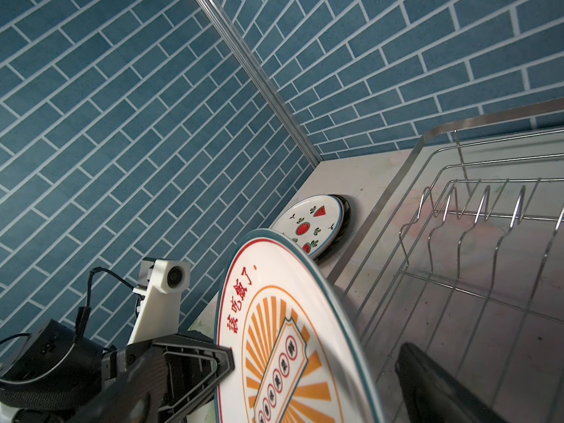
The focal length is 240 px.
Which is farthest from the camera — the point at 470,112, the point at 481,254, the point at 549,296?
the point at 470,112

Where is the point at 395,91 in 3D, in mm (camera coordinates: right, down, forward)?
(244, -239, 525)

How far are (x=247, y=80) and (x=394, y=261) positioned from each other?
659mm

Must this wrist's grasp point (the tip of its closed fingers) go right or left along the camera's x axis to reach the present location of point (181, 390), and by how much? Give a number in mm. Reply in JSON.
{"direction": "left", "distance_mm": 78}

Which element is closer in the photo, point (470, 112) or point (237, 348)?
point (237, 348)

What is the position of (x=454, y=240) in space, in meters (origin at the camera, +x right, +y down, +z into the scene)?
(0.250, 0.040, 0.349)

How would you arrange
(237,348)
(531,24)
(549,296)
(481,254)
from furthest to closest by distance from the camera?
(531,24) → (481,254) → (549,296) → (237,348)

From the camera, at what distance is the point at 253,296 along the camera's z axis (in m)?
0.16

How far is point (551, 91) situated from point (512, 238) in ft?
0.77

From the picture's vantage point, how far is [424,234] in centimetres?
38.9

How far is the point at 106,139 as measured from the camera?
591 millimetres

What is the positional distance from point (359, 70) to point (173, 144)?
0.50 meters

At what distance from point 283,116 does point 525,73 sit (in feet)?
1.90

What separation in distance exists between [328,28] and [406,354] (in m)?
0.60

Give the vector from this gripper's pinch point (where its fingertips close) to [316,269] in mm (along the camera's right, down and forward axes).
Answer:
(17, -32, 5)

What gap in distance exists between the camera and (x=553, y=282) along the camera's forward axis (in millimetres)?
250

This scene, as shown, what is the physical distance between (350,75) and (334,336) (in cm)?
60.6

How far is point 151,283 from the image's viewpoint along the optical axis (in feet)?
0.71

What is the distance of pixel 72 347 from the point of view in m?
0.20

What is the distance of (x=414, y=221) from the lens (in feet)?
1.35

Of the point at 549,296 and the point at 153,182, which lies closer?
the point at 549,296

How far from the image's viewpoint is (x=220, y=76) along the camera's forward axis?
0.72 metres

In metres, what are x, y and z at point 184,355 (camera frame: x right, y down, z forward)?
(-0.080, 0.111, 0.189)

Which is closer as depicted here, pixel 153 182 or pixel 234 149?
pixel 153 182

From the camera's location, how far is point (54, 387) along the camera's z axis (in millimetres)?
185

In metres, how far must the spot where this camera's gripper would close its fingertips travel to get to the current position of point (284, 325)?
0.04

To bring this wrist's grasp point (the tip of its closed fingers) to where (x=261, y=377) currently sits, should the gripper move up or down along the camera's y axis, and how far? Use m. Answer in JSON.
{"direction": "down", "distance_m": 0.045}
